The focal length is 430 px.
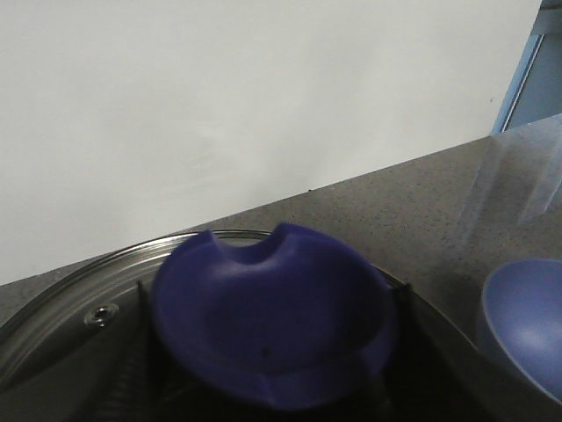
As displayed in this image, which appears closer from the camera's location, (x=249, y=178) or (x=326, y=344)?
(x=326, y=344)

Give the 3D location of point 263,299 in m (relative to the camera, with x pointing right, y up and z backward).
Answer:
(-0.005, -0.028, -0.117)

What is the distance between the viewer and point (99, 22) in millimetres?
298

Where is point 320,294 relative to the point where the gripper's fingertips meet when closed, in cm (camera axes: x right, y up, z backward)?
(1.1, 0.5, -0.2)

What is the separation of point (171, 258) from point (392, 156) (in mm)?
503

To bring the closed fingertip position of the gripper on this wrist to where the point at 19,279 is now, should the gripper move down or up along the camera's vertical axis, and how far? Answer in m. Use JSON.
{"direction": "down", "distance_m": 0.038}

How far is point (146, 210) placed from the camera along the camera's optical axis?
39.9 centimetres

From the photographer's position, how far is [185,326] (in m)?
0.103

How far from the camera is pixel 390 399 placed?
0.107 metres

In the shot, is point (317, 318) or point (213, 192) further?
point (213, 192)

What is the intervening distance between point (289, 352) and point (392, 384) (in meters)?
0.026

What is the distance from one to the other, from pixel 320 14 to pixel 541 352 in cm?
33.5

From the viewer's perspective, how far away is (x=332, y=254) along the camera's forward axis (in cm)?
12.4

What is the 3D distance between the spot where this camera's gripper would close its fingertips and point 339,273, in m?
0.020

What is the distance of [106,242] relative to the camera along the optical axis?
0.393 m

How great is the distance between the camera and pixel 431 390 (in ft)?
0.277

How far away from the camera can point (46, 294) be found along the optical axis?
154mm

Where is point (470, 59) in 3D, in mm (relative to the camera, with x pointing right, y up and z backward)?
(242, 172, -560)

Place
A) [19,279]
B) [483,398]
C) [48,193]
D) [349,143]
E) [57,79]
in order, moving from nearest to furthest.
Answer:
1. [483,398]
2. [57,79]
3. [48,193]
4. [19,279]
5. [349,143]

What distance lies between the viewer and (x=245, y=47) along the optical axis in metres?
0.371

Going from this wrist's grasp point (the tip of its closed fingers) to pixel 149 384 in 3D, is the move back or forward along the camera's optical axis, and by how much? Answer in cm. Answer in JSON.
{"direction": "back", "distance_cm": 2.3}

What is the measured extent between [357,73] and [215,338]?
0.402 m

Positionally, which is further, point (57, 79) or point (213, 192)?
point (213, 192)

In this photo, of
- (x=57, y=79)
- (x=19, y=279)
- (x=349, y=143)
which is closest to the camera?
(x=57, y=79)

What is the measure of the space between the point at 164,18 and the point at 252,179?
18.5 centimetres

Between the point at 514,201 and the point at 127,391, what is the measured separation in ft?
1.845

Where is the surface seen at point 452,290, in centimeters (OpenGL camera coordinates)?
(16.1, -9.1, -41.0)
